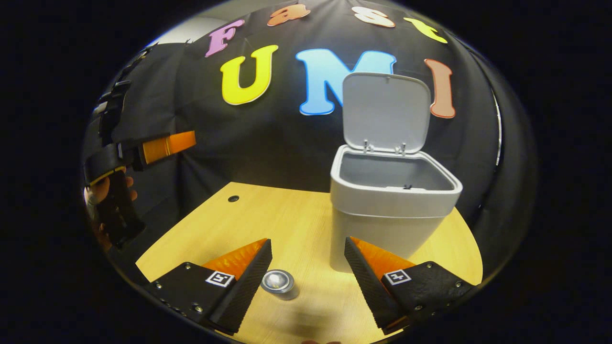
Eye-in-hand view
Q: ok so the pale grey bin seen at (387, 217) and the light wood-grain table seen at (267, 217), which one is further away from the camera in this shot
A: the light wood-grain table
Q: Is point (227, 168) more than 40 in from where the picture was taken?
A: no
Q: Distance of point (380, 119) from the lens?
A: 26.9 cm
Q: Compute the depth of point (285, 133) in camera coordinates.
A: 53.6 cm
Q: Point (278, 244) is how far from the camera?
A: 38.7 cm
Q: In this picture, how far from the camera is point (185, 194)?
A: 70.9 cm
